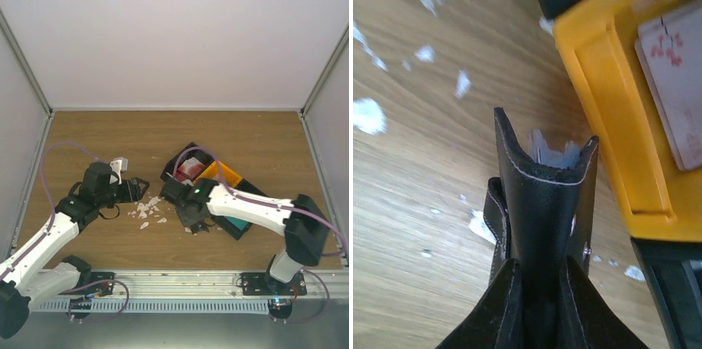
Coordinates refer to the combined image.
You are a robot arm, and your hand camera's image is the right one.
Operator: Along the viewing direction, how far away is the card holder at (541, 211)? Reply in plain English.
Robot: The card holder at (541, 211) sits about 69 millimetres away.
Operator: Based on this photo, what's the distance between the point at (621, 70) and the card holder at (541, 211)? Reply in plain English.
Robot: About 86 millimetres, straight-line.
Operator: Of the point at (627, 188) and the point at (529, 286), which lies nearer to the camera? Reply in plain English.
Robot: The point at (529, 286), I think.
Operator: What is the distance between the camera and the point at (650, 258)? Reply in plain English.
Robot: 153 millimetres.
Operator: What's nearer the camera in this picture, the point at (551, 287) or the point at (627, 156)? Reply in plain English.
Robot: The point at (551, 287) sits closer.
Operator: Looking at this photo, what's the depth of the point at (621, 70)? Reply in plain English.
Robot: Approximately 124 millimetres.
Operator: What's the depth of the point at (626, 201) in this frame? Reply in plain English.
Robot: The camera is 149 millimetres from the point at (626, 201).
